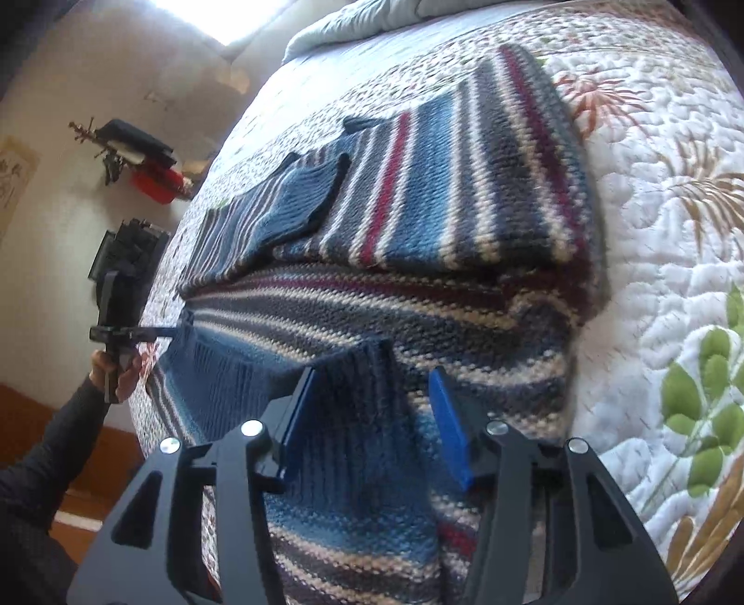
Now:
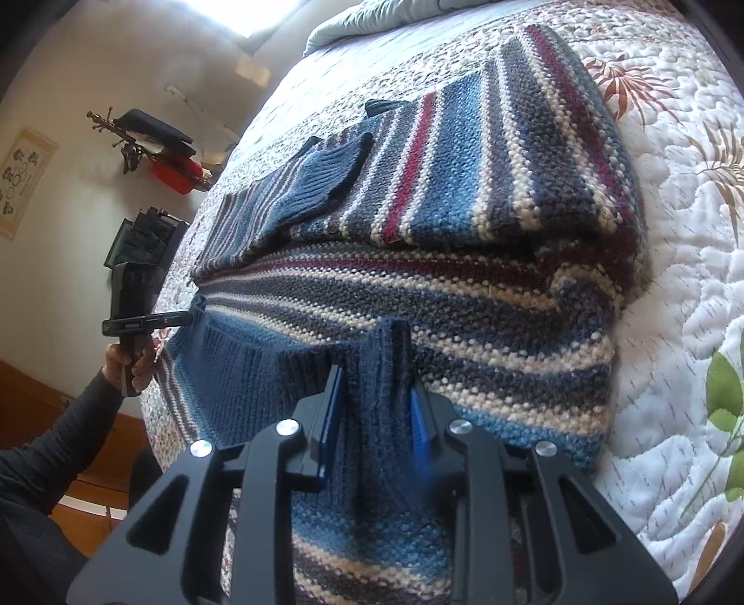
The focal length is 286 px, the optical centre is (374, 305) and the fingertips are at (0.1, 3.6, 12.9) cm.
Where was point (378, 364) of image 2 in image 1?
[372, 379]
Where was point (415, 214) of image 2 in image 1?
[389, 241]
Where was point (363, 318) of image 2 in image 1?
[344, 336]
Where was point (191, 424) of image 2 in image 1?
[187, 437]
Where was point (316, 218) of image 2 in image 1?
[297, 240]
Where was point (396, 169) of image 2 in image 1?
[372, 192]
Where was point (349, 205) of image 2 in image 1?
[329, 229]
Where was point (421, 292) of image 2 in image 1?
[395, 312]
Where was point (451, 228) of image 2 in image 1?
[421, 257]
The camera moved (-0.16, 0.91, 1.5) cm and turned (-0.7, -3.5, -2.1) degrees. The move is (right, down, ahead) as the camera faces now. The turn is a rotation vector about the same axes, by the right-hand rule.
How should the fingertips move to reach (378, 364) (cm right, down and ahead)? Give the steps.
Match in image 1: (372, 379)
Lens distortion: too large to triangulate
Depth by eye ~ 12.4 cm
Right of the camera = (x - centre x) * depth / focal length = (378 - 374) * 12.4 / 286 = 0.2 cm
Down from the camera = (y - centre y) * depth / focal length = (364 - 305) * 12.4 / 286 = 2.6 cm
From the fingertips = (right, down, depth) - fingertips = (0.2, 2.6, 12.4) - (0.1, 3.6, 12.9) = (0.1, -1.0, -0.5) cm
If I closed now, would that point be between the fingertips? maybe
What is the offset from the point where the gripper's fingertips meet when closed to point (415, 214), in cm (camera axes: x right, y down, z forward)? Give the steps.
Match in image 1: (389, 241)
Lens distortion: too large to triangulate
Depth by eye ~ 13.7 cm
Right of the camera ~ 2.1 cm
Down from the camera ~ -4.6 cm
From the fingertips = (right, down, depth) - fingertips = (2.1, -4.6, 13.7) - (0.1, 3.6, 12.9) = (2.0, -8.2, 0.8) cm
If I closed now, would that point be between the fingertips? no
